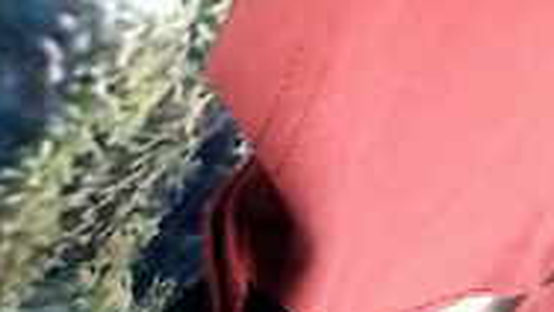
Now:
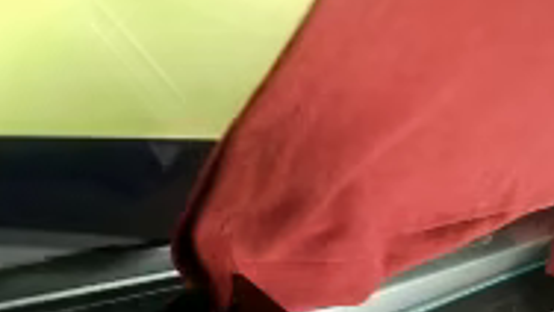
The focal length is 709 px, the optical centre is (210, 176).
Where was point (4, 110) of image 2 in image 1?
out of view
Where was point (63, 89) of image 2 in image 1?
out of view
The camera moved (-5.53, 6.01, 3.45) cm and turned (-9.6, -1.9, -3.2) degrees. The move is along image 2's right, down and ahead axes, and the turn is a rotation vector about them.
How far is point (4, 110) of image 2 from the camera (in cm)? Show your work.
In image 1: out of view, so can't triangulate
Depth by eye ~ 11.2 cm
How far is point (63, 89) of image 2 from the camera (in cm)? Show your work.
In image 1: out of view, so can't triangulate
Depth by eye ~ 11.7 cm
